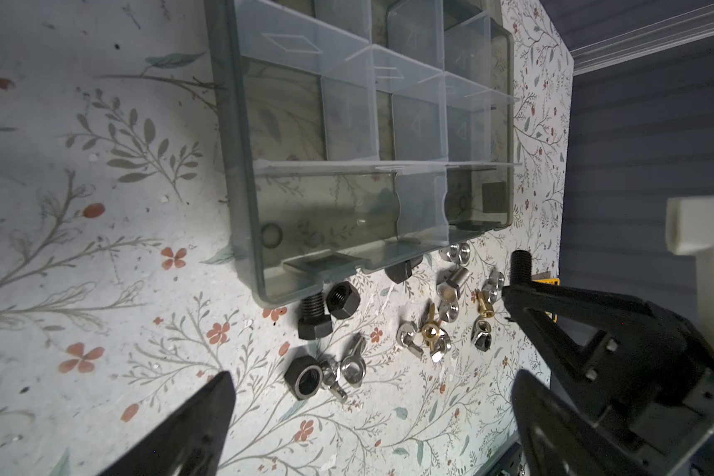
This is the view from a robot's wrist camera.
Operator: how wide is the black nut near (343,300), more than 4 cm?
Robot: no
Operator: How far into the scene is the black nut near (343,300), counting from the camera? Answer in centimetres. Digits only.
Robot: 20.7
